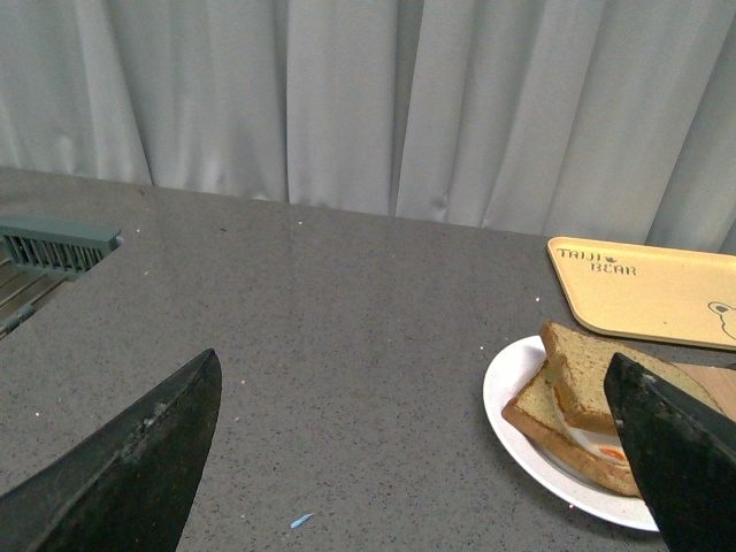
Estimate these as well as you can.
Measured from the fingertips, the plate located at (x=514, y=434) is 32 cm away.
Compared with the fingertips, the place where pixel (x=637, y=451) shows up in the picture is lower.
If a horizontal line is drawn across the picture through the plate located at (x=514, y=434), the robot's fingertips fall above it.
